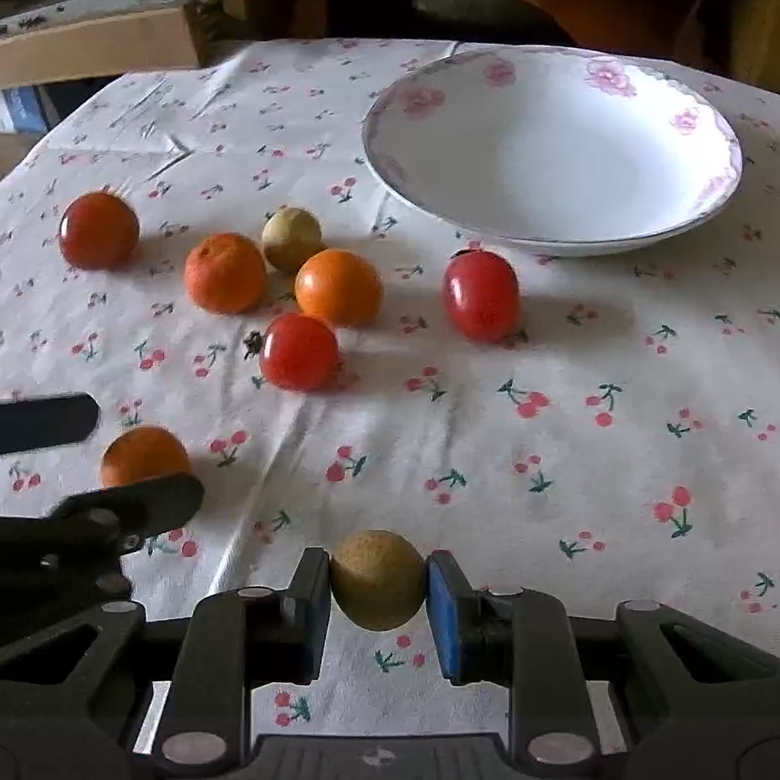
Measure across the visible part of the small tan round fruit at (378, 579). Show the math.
Real size ≈ 2.3 cm
Edges: (376, 530), (381, 631)
Size in pixels = √((381 − 376)² + (631 − 530)²) = 101 px
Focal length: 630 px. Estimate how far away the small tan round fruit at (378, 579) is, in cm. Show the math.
Depth = focal length × real size ÷ size in pixels = 630 × 2.3 ÷ 101 = 14.3 cm
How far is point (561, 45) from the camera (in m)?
0.419
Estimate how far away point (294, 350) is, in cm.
22.2
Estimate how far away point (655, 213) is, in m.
0.256
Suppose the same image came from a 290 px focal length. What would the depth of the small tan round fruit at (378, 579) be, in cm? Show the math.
Depth = focal length × real size ÷ size in pixels = 290 × 2.3 ÷ 101 = 6.6 cm
